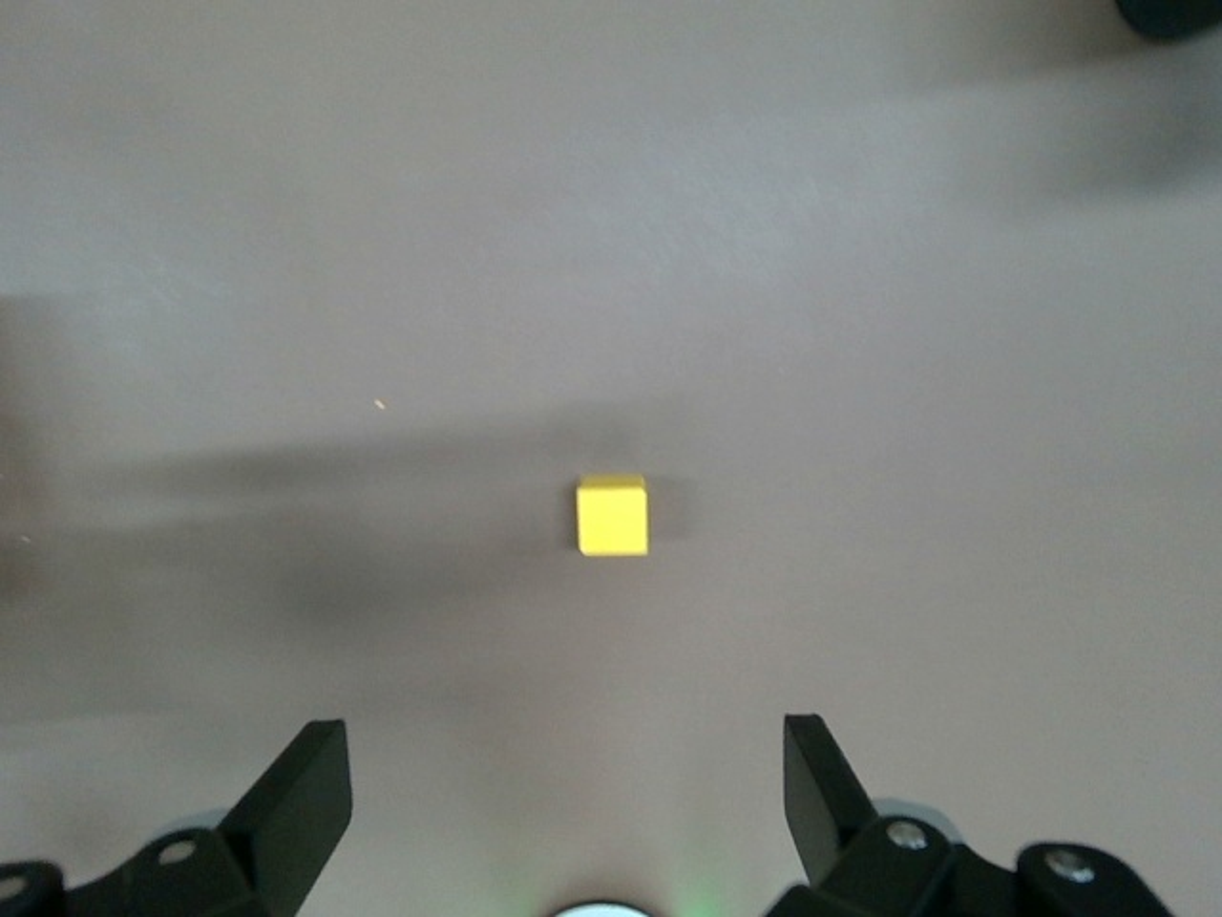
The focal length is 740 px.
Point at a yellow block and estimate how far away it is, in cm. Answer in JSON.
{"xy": [613, 501], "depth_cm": 54.2}
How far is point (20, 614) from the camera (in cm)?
61.5
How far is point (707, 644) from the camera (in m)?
0.617
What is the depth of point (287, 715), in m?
0.633
